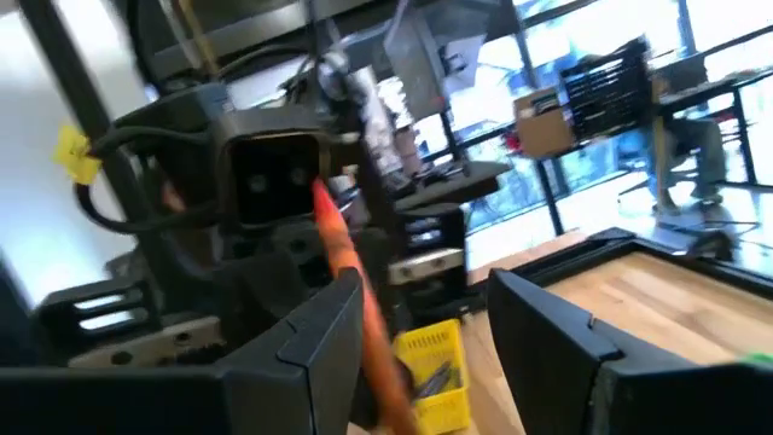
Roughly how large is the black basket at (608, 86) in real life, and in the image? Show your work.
Real size ≈ 42.0 cm
Edges: (603, 57), (619, 131)
Apparent size = √((619 − 603)² + (131 − 57)²) = 76 px
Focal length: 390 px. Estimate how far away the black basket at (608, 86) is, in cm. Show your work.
Distance = focal length × real size ÷ apparent size = 390 × 42.0 ÷ 76 = 215.5 cm
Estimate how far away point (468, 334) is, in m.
0.602
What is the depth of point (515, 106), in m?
2.255
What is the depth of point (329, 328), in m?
0.069
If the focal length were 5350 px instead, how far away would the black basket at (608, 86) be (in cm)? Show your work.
Distance = focal length × real size ÷ apparent size = 5350 × 42.0 ÷ 76 = 2956.6 cm
